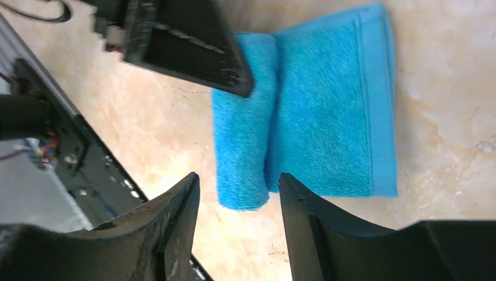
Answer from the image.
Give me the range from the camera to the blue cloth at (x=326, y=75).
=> 0.173 m
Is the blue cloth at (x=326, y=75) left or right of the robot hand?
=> Right
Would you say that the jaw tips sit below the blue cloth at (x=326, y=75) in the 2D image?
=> Yes
